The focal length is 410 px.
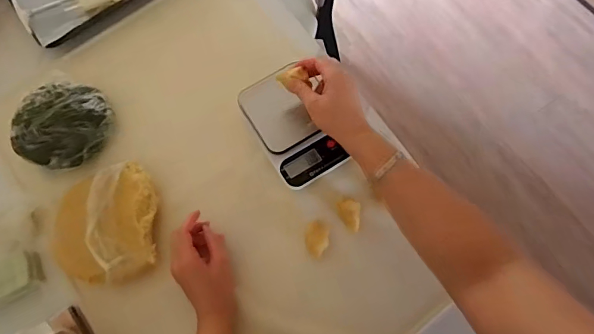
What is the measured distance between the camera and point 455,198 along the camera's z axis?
44.3 cm

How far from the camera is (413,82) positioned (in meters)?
1.461

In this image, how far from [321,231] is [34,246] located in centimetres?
40.9

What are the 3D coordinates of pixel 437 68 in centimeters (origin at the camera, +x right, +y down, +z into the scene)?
(50.6, -35.6, 149.5)

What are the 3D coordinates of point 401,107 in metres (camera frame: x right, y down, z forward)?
(0.349, -0.200, 1.385)

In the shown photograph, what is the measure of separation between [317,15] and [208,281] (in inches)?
32.62

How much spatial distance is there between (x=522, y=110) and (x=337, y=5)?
0.785 meters

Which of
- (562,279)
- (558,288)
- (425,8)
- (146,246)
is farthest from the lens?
(425,8)

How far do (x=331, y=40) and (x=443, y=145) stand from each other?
526 mm

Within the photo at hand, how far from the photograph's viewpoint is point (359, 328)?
551 mm

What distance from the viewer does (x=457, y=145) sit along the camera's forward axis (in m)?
1.370

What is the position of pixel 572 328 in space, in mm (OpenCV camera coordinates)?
(223, 131, 335)

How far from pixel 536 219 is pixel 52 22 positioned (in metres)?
1.366

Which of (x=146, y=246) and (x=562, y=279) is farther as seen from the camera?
(x=562, y=279)

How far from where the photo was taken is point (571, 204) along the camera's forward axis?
1319 mm

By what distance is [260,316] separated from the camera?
0.561 m

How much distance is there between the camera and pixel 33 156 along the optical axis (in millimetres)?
598

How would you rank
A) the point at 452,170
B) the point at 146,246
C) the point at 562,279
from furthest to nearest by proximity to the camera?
the point at 452,170
the point at 562,279
the point at 146,246

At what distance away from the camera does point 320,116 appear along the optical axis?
52.7cm

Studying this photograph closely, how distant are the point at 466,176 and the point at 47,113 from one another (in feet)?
3.961

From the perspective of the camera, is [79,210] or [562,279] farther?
[562,279]

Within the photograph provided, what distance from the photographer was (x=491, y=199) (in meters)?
1.348

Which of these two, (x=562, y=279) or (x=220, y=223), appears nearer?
(x=220, y=223)
